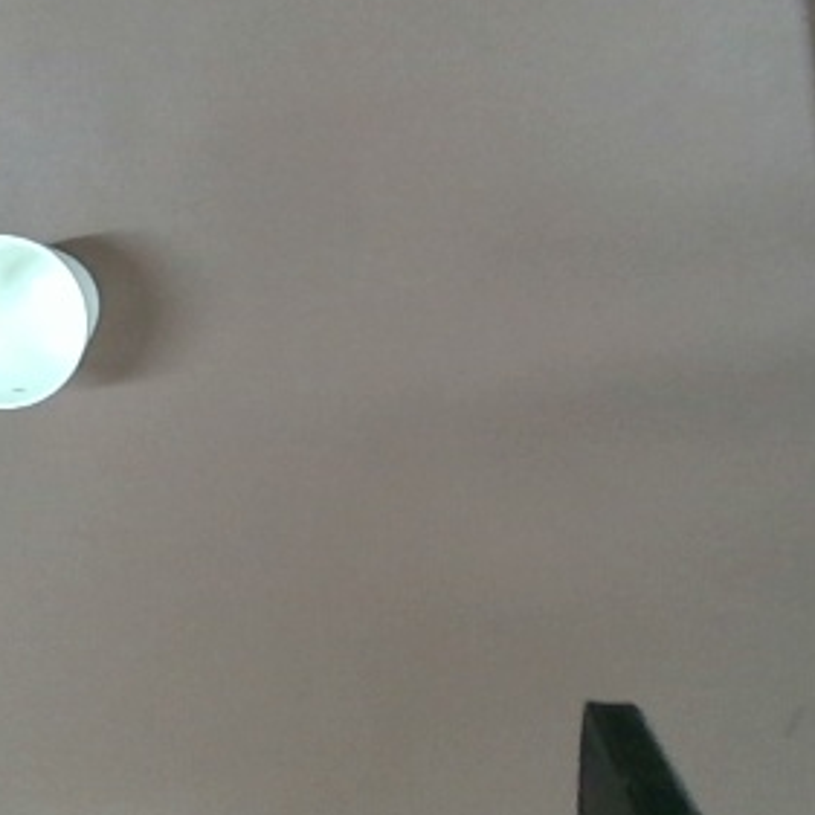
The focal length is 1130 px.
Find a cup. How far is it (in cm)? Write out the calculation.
Pixel: (4, 303)
Edge pixels: (7, 236), (7, 407)
Size in the image = 407 - 236 = 171 px
Actual size: about 7.8 cm
Depth = focal length * actual size / size in the image = 1130 * 7.8 / 171 = 51.5 cm
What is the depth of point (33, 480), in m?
0.59
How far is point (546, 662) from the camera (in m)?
0.60
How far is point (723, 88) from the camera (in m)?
0.57
